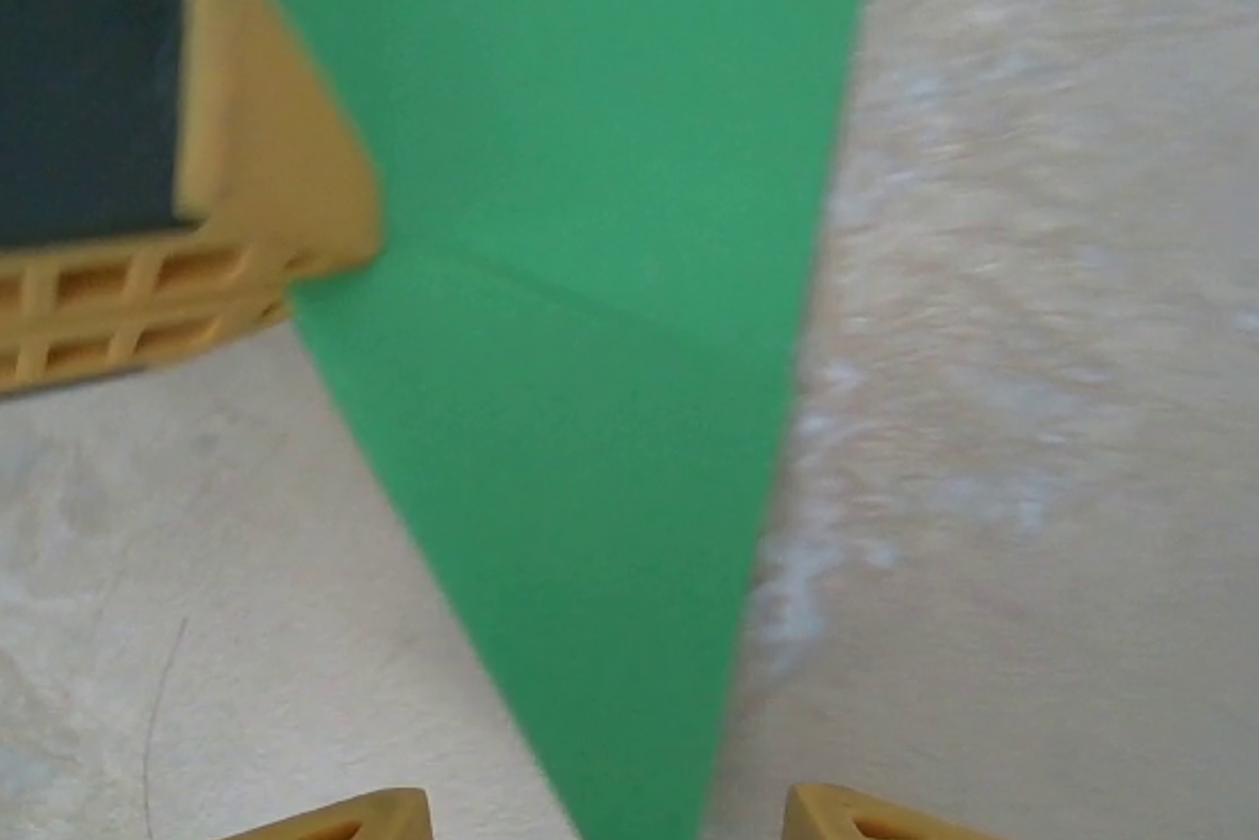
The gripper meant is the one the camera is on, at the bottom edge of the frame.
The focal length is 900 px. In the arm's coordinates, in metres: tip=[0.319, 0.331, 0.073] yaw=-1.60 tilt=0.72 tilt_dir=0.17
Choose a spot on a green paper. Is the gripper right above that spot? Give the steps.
Green paper: at (558, 363)
Where the gripper would land: (667, 789)
Gap right in the picture ~ -0.016 m
Gap up in the picture ~ 0.068 m
Picture right, in the arm's axes = (cos(yaw), sin(yaw)) = (cos(-1.60), sin(-1.60)) = (-0.029, -1.000)
Picture up, in the arm's axes = (-sin(yaw), cos(yaw)) = (1.000, -0.029)
Move = gap right * picture right + gap up * picture up = -0.016 * (-0.029, -1.000) + 0.068 * (1.000, -0.029) = (0.068, 0.014) m
New position = tip + move = (0.319, 0.331) + (0.068, 0.014) = (0.387, 0.345) m
Length of the move = sqrt(0.068**2 + 0.014**2) = 0.069 m
Lined up (within 0.02 m)? 0.069 >= 0.02, so no
